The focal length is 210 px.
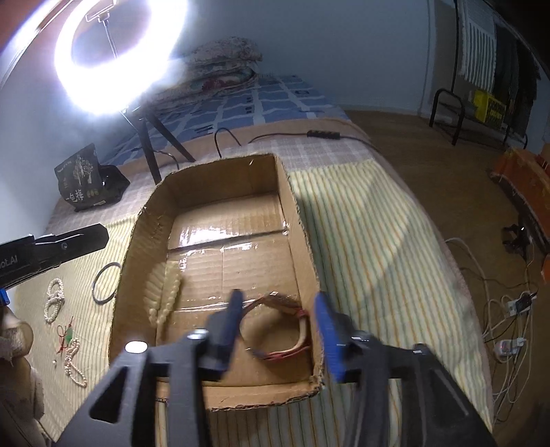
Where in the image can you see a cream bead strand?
(165, 295)

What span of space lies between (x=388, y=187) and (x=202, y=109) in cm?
83.5

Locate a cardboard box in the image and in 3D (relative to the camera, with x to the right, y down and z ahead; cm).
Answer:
[257,261], at (-2.0, 2.4, 22.8)

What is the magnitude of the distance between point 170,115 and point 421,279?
3.621ft

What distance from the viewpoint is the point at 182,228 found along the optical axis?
0.880ft

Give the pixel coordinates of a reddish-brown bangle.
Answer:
(282, 326)

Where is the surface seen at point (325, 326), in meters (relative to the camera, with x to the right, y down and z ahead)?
(0.023, 0.041, 0.091)

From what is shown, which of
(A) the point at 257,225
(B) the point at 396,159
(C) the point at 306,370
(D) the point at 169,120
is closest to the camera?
(C) the point at 306,370

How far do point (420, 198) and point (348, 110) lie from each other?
42.46 inches

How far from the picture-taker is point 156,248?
228mm

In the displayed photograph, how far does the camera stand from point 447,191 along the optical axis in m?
0.765

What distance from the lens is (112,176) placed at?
0.346 m

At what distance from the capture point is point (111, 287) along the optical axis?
0.229 m

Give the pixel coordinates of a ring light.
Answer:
[116,58]

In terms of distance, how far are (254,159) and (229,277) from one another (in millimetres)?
150

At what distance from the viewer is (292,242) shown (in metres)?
0.221

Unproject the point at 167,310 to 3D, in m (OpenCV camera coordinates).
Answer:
(-0.118, 0.077, 0.199)

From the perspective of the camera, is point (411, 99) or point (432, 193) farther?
point (411, 99)

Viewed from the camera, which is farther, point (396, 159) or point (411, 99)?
point (411, 99)

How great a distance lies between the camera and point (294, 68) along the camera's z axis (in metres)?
1.159

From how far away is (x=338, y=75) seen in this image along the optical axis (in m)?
1.196
